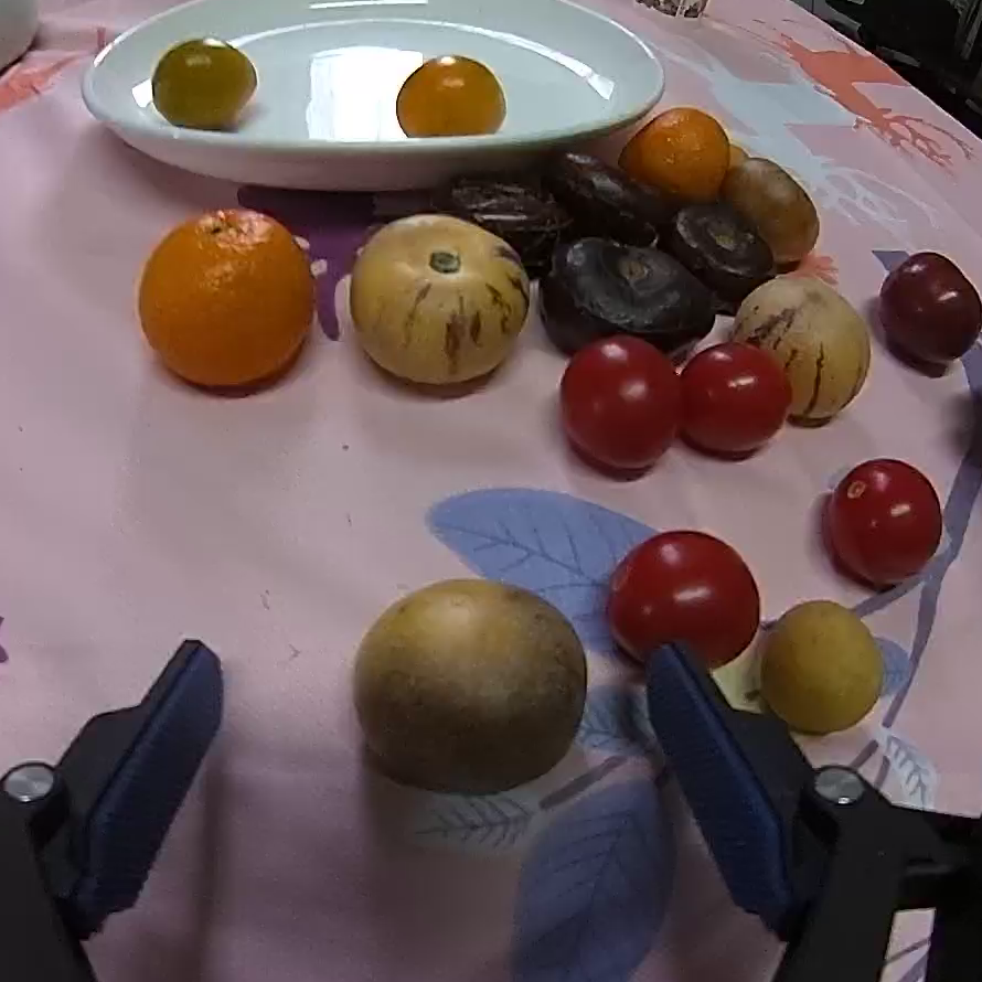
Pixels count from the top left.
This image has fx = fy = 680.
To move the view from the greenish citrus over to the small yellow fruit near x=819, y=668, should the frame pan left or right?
right
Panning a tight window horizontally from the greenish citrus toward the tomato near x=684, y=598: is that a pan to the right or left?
right
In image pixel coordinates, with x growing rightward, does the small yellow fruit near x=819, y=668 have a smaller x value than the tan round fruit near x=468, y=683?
no
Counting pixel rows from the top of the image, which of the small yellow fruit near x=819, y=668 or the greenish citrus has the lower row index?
the greenish citrus
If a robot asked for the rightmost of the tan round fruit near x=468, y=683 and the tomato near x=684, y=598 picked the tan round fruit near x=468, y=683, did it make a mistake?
yes
